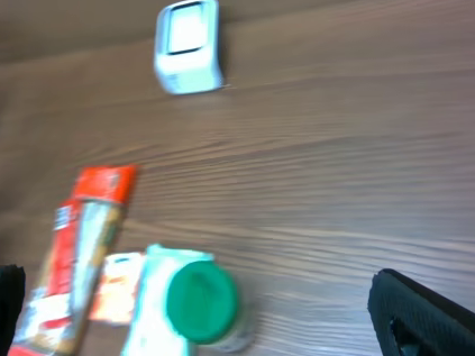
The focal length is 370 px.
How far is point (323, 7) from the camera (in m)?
0.568
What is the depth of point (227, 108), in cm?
52.9
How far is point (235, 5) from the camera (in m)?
0.610
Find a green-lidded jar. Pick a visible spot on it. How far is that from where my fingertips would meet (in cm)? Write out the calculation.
Where the fingertips would meet: pixel (197, 286), depth ≈ 9.5 cm
Green-lidded jar: pixel (209, 310), depth ≈ 30.1 cm
Forward = object depth - fingertip depth = 30.1 - 9.5 = 20.6 cm
Right of the fingertips ≈ 1.0 cm
Down from the fingertips ≈ 9.6 cm
Total distance = sqrt(forward^2 + right^2 + down^2) = sqrt(20.6^2 + 1.0^2 + 9.6^2) = 22.7 cm
